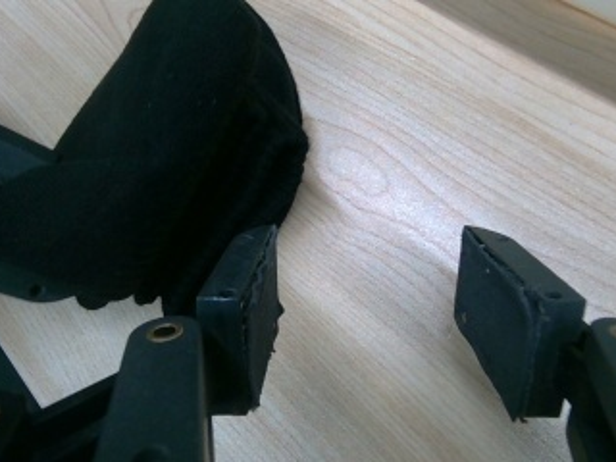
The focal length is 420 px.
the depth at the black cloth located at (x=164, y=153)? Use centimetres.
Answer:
11
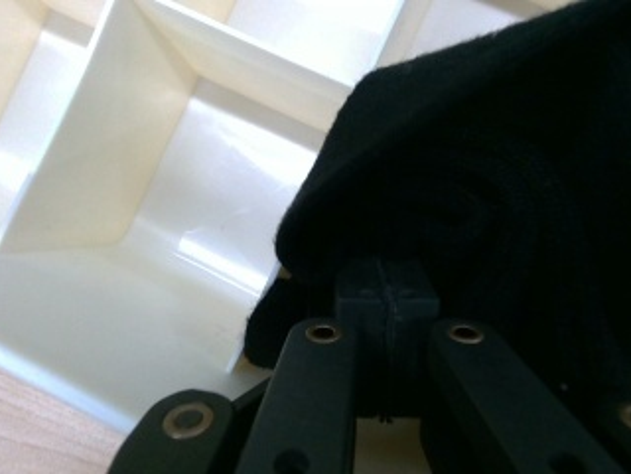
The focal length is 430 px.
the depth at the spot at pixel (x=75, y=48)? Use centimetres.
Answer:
14
